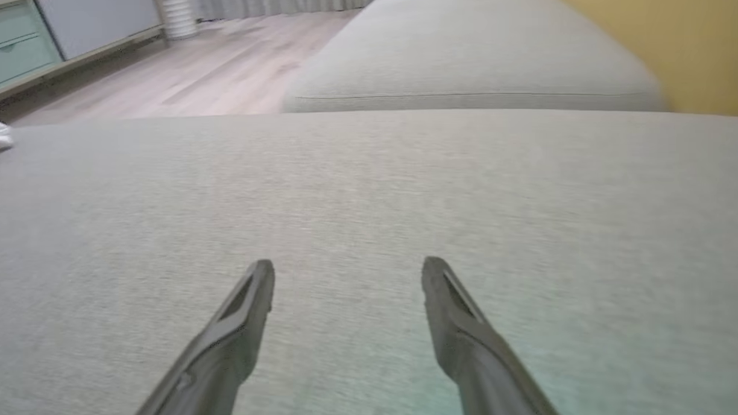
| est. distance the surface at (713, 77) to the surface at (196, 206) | 61.7 cm |
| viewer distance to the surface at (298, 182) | 24.4 cm |
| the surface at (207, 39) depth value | 285.4 cm |
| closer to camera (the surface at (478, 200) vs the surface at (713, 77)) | the surface at (478, 200) |
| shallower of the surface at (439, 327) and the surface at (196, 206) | the surface at (439, 327) |
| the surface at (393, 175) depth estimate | 24.4 cm |
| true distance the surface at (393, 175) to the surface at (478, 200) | 5.7 cm |
